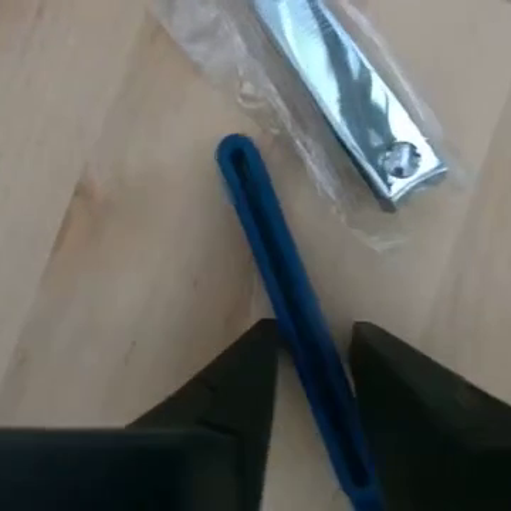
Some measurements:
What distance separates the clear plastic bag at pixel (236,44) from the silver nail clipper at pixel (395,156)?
Taking depth into account, the clear plastic bag at pixel (236,44) and the silver nail clipper at pixel (395,156) are 4.6 centimeters apart.
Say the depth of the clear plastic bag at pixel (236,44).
The clear plastic bag at pixel (236,44) appears at a camera distance of 10.9 centimeters.
